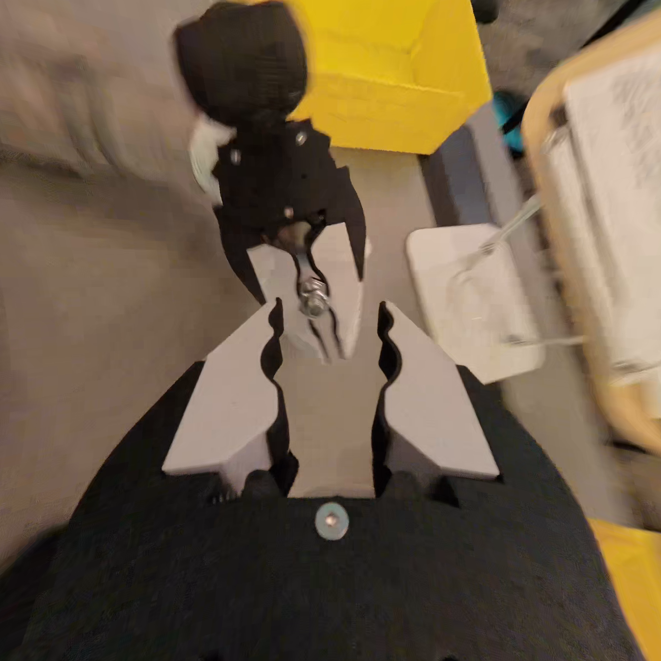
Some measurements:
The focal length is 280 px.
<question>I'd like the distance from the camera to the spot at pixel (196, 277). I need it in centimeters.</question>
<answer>It's about 30.8 centimeters away.</answer>
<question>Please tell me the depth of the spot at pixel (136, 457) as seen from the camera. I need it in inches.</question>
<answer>It's roughly 2.5 inches from the lens.</answer>
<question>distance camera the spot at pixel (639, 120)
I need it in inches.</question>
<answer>The depth is 8.5 inches.</answer>
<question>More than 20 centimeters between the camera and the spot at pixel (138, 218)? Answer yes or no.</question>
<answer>yes</answer>
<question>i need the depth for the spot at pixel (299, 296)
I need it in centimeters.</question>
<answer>Roughly 18.3 centimeters.</answer>
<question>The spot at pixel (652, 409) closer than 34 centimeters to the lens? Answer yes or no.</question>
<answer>yes</answer>
